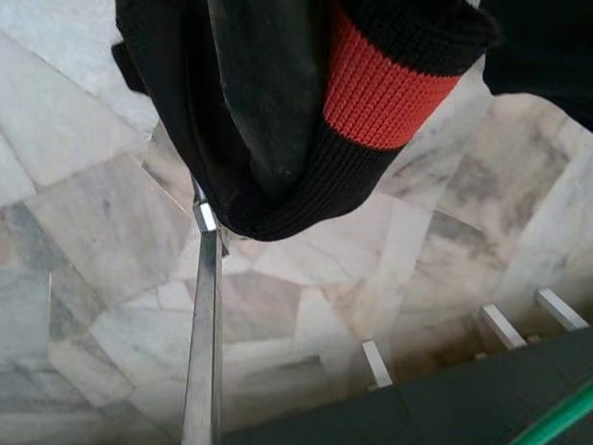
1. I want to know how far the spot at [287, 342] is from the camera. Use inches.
Roughly 42.6 inches.
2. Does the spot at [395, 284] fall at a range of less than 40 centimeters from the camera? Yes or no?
No.
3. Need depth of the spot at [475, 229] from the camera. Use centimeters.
Roughly 99.8 centimeters.
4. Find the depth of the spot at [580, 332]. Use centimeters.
Roughly 95.2 centimeters.
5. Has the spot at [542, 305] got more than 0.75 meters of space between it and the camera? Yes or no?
Yes.
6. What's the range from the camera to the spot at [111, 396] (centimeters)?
Roughly 106.4 centimeters.
